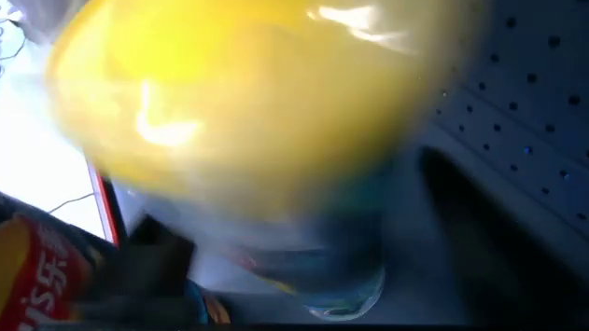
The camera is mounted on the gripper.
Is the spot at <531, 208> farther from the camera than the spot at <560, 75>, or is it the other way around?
spot at <531, 208>
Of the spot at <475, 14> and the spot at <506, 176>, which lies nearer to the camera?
spot at <475, 14>
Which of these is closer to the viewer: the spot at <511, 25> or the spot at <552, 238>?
spot at <511, 25>
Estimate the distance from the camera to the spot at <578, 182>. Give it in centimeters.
19.3
